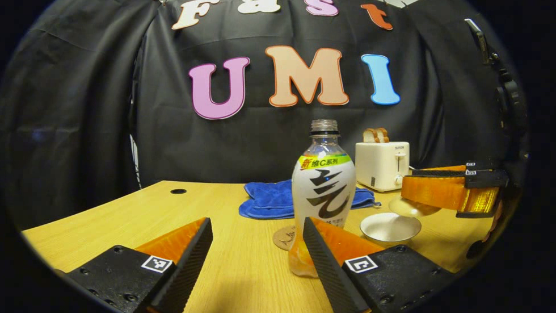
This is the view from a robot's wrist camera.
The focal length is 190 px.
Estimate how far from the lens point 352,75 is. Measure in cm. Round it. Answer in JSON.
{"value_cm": 71}

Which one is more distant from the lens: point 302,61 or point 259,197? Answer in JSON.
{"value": "point 302,61"}

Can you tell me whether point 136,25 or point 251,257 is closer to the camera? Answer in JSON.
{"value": "point 251,257"}

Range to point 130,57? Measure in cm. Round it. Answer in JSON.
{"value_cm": 54}

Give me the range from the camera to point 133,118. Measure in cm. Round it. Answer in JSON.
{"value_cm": 64}

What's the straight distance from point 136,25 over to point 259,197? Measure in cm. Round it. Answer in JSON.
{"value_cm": 118}

